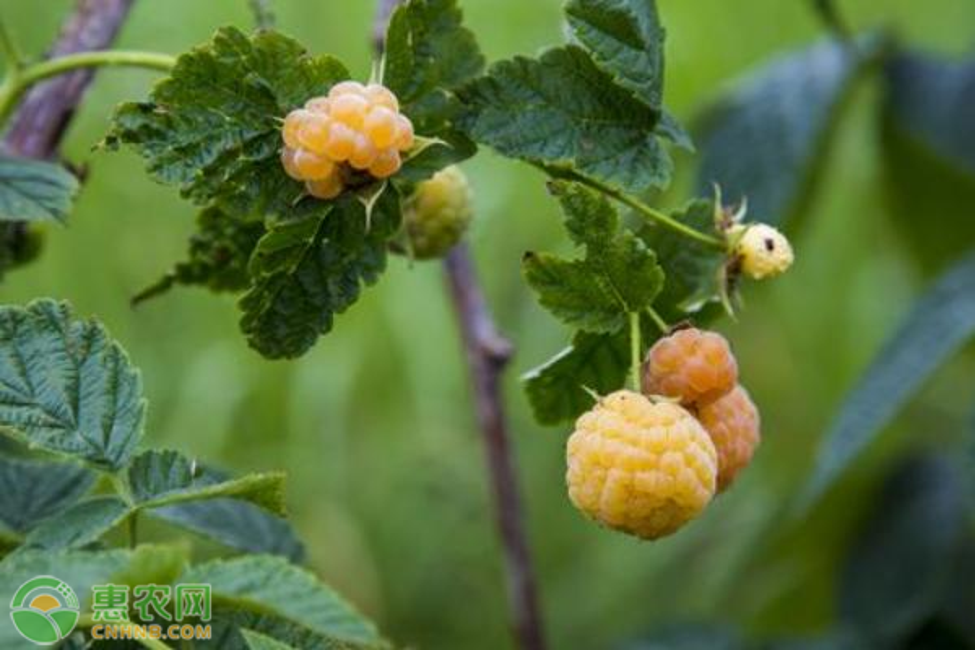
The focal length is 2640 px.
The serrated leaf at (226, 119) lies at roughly 33.3 centimetres from the camera.
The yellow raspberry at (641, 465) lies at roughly 32.1 centimetres from the camera.
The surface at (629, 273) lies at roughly 33.9 centimetres from the camera.
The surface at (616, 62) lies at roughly 34.2 centimetres from the camera.
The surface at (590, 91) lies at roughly 35.0 centimetres from the camera.
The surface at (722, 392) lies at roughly 33.7 centimetres from the camera.
